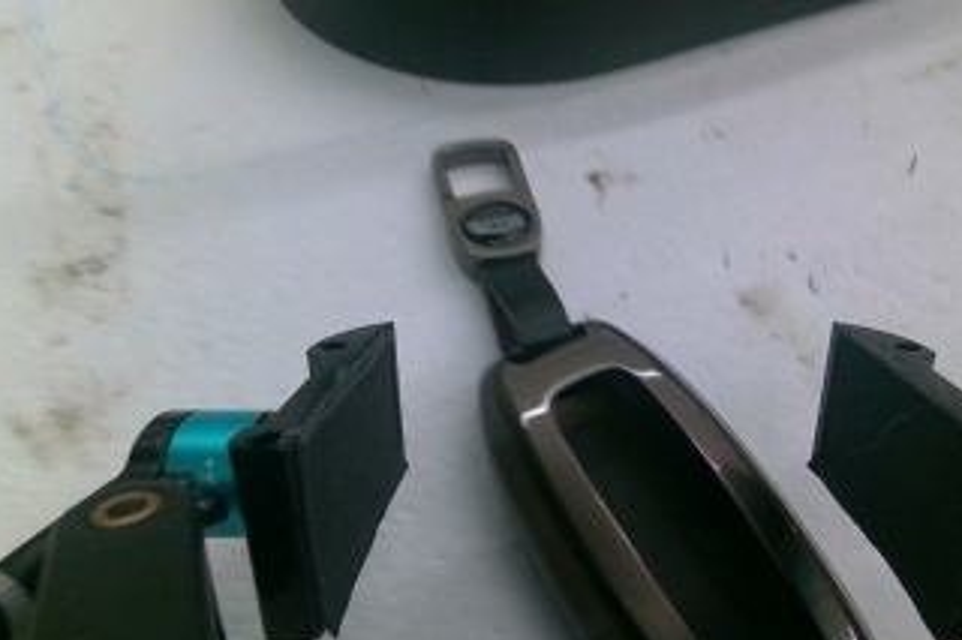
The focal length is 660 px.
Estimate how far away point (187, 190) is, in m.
0.155
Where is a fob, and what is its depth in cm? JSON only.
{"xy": [710, 611], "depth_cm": 9.7}
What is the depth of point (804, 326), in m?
0.148
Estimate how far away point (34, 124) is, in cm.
16.4
